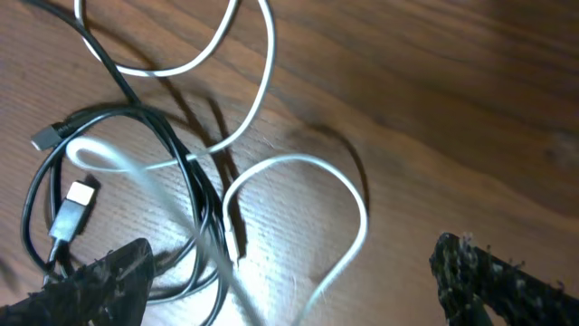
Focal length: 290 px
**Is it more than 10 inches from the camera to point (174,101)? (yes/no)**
No.

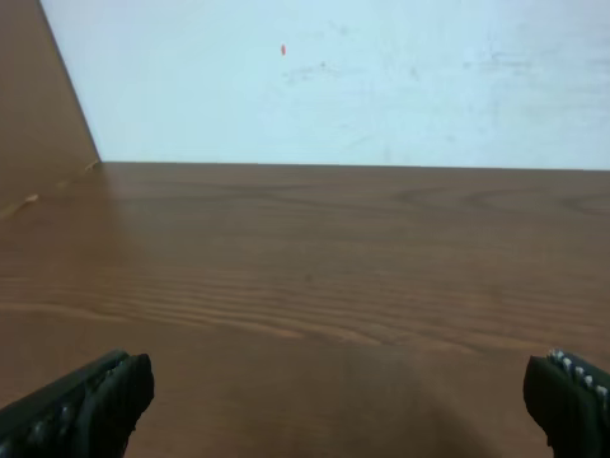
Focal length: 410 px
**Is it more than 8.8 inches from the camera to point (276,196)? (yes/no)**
Yes.

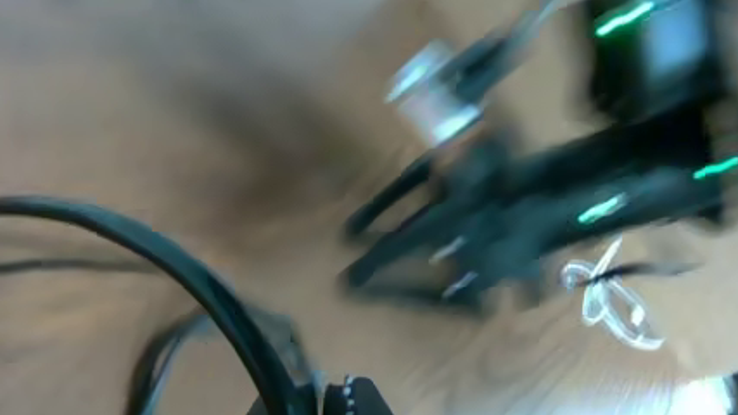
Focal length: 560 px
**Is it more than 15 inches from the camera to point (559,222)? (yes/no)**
No.

